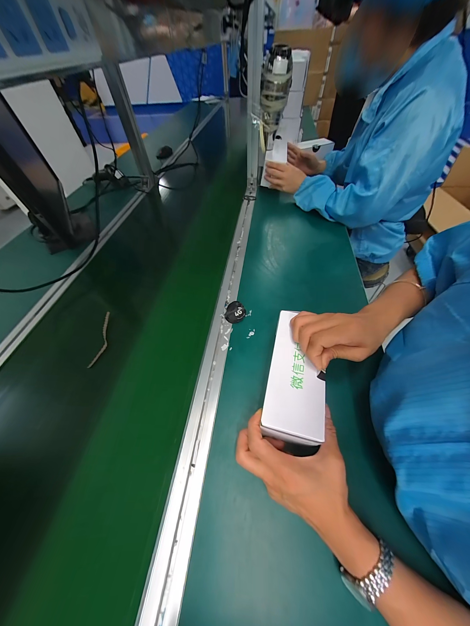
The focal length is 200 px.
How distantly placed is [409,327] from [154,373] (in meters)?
0.728

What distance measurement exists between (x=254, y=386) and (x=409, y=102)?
665mm

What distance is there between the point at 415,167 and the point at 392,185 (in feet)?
0.208

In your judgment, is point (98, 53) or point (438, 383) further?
point (98, 53)

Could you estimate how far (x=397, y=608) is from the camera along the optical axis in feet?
0.610

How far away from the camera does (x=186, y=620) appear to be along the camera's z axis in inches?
8.61

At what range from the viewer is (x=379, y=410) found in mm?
266

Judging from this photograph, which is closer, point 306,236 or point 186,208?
point 306,236

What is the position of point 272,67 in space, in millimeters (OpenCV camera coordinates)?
(99, -641, 532)

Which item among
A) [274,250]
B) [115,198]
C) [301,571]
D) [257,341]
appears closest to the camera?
[301,571]

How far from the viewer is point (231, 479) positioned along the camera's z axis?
0.287 m

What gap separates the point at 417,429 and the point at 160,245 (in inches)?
37.45

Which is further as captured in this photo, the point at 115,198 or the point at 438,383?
the point at 115,198

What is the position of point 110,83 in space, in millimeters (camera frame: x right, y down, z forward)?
(-372, -687, 611)

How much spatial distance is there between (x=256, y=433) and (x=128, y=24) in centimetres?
104.8

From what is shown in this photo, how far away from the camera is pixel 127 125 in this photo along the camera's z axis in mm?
703

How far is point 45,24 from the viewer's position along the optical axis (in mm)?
195

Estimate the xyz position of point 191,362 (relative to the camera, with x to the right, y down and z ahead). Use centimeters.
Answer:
(-17.1, 19.1, 79.3)

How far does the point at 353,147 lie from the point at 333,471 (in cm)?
78.6

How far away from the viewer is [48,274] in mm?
595

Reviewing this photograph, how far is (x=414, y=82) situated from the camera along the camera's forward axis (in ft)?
1.386

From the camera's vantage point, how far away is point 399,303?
307 millimetres

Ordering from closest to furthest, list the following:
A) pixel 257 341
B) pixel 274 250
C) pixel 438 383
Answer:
pixel 438 383, pixel 257 341, pixel 274 250
